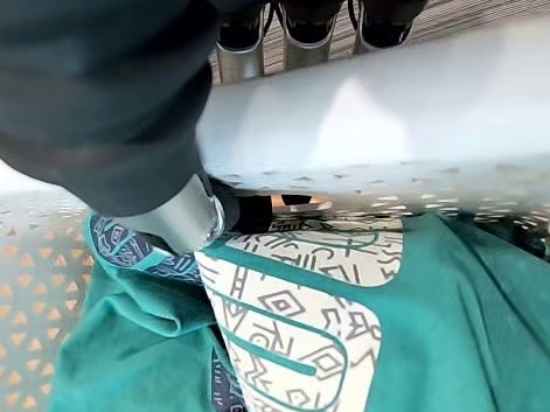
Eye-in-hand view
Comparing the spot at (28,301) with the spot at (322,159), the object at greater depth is the spot at (28,301).
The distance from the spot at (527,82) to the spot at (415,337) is 7.4 centimeters.
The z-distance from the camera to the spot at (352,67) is 7.5 centimeters.
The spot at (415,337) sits 10.6 centimeters from the camera.
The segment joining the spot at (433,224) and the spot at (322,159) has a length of 6.4 centimeters.
